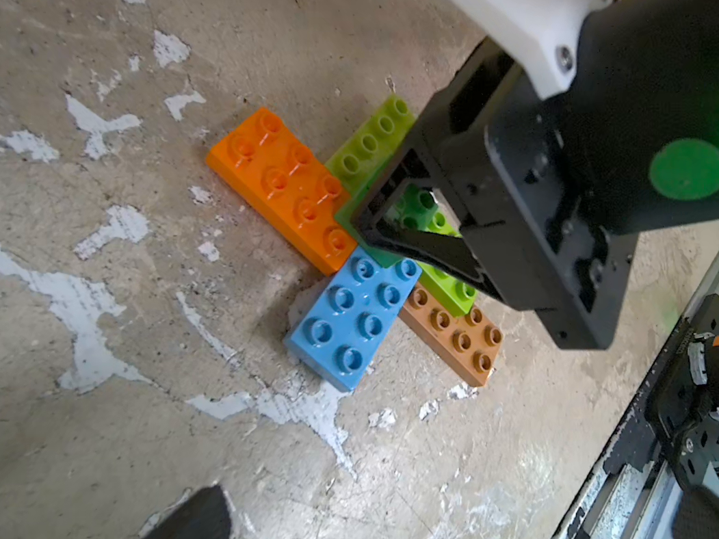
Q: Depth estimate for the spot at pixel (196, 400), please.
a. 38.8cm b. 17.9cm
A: b. 17.9cm
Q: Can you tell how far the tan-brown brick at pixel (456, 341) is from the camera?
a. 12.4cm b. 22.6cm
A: b. 22.6cm
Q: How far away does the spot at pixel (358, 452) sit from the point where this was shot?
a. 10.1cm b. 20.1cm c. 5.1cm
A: b. 20.1cm
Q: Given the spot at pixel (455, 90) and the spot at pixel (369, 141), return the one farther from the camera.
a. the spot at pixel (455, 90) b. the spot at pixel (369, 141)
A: b. the spot at pixel (369, 141)
